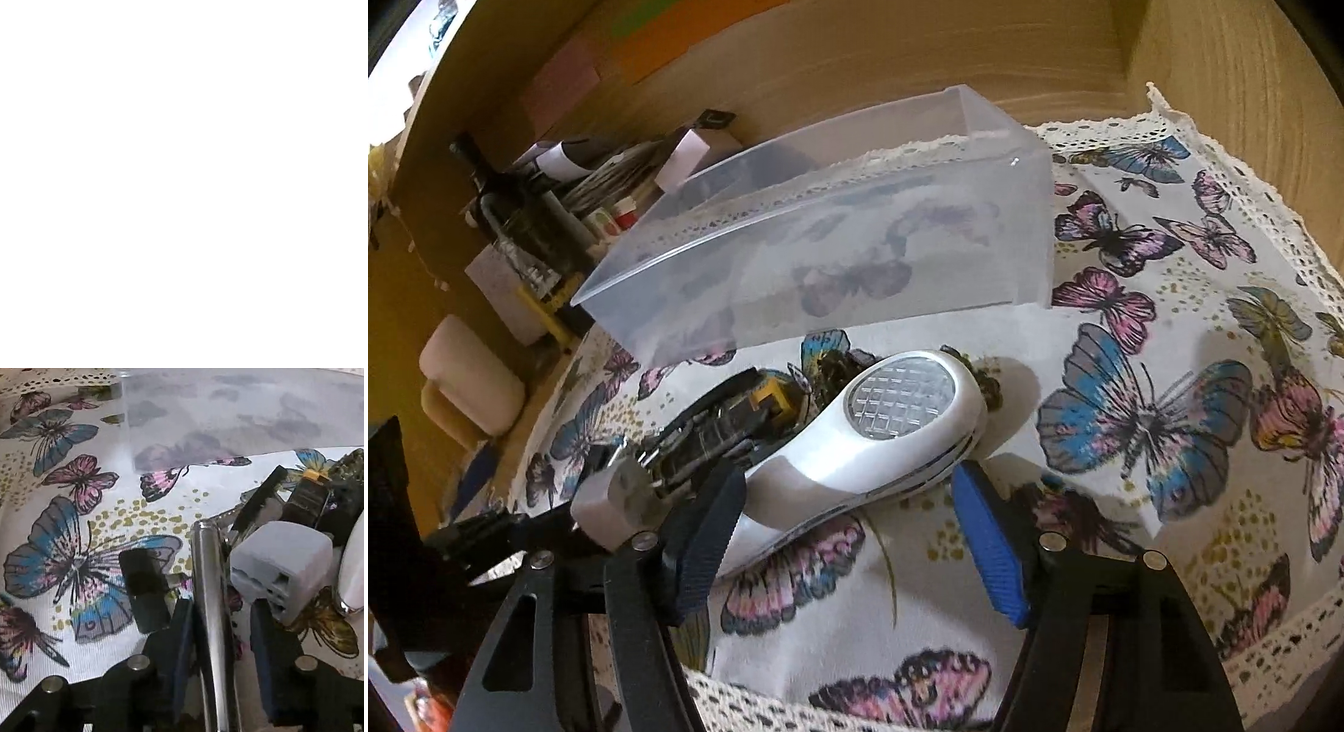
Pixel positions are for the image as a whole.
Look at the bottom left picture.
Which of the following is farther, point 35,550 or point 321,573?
point 35,550

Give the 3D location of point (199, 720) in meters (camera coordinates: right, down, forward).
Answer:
(0.005, 0.066, 0.098)

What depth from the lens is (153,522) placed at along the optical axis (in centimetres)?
16.1

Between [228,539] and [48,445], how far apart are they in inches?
6.40

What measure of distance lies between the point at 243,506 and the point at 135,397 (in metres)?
0.089

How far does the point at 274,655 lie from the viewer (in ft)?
0.259

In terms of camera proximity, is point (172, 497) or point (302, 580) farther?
point (172, 497)

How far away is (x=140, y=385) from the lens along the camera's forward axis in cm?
13.2

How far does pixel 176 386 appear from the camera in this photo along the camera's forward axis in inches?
5.47

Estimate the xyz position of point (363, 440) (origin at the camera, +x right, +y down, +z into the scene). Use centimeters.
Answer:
(16.7, -10.3, 21.7)

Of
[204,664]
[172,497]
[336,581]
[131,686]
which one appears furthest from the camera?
[172,497]

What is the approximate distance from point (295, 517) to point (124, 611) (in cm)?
10.3

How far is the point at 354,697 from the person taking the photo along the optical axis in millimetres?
59

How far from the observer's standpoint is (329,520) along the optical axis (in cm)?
15.1

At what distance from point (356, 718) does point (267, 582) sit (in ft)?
0.214

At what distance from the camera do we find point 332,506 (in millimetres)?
157

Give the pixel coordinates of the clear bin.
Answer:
[251,401]

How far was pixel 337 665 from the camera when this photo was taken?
4.27 inches
